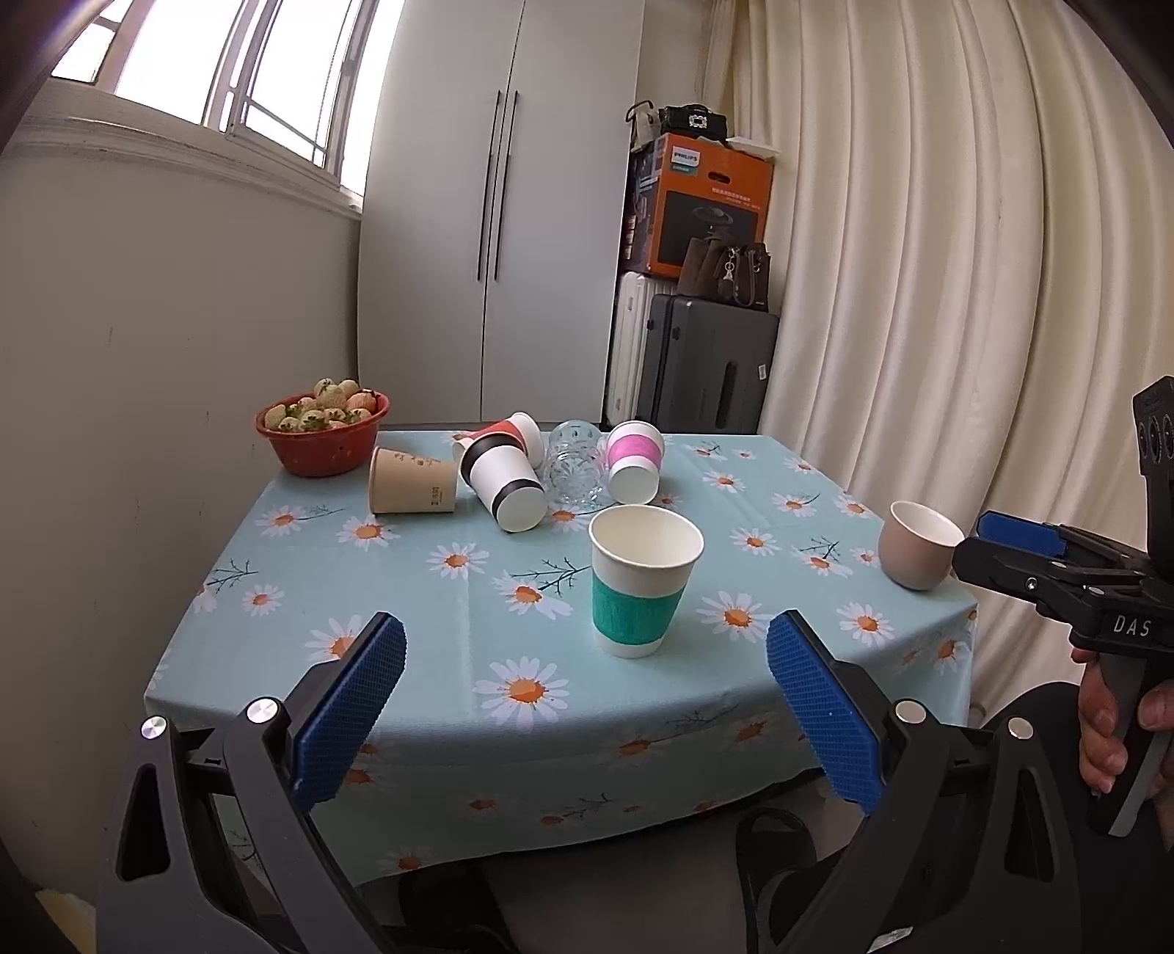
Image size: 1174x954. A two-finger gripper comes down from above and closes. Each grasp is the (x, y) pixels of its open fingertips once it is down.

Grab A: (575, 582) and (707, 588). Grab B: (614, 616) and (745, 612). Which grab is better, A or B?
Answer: A

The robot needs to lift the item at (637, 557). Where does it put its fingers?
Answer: [[575, 556], [704, 581]]

